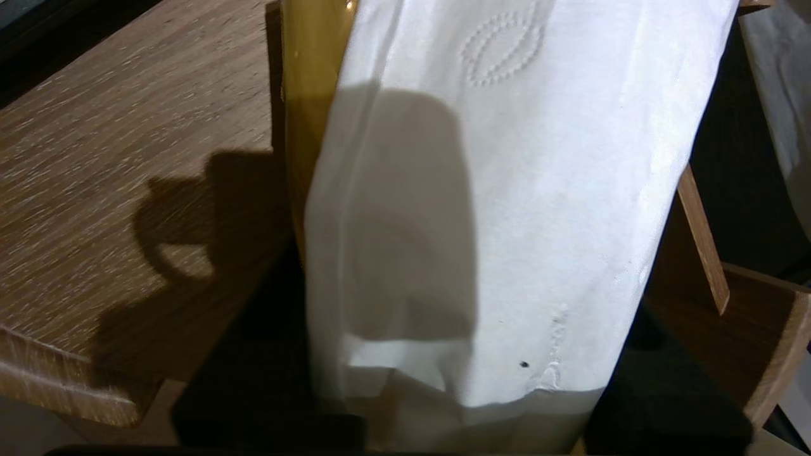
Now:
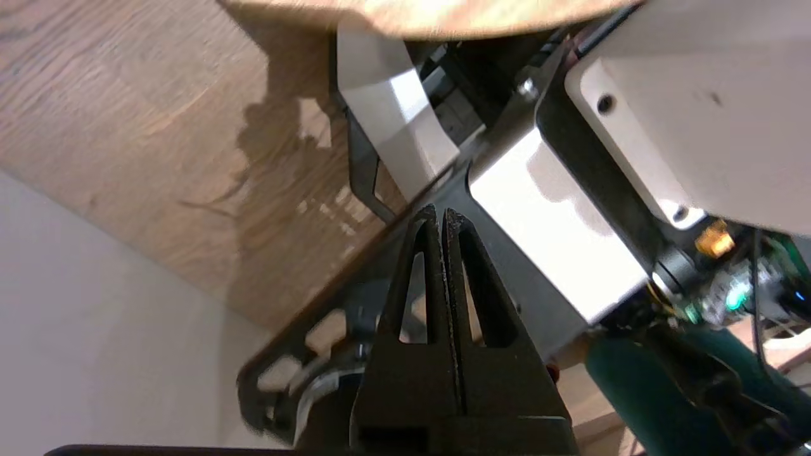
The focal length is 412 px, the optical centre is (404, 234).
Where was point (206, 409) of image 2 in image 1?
out of view
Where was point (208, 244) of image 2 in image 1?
out of view
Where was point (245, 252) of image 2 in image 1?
out of view
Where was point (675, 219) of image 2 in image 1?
out of view
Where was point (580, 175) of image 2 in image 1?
out of view
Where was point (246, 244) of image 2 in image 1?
out of view
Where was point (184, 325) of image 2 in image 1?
out of view
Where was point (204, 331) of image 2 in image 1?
out of view
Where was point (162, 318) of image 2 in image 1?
out of view
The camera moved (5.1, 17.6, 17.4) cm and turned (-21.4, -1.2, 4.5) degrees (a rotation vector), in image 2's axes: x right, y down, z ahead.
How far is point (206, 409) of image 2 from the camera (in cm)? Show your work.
Same point in image 1: out of view, so can't triangulate
Depth by eye ≈ 65.2 cm
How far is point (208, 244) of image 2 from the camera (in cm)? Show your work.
Same point in image 1: out of view, so can't triangulate
Depth by eye ≈ 77.7 cm
